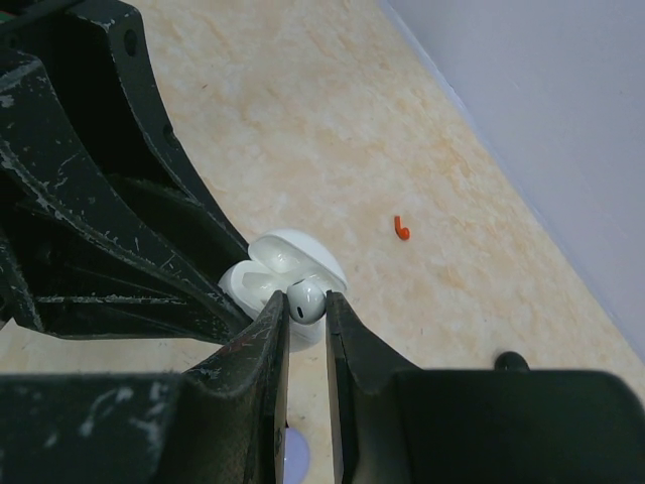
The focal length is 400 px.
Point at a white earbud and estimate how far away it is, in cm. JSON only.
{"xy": [305, 296], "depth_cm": 13.9}
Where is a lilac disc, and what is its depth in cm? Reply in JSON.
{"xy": [296, 448], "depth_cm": 32.5}
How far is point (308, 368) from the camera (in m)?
0.376
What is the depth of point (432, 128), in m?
0.608
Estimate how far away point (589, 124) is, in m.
0.550
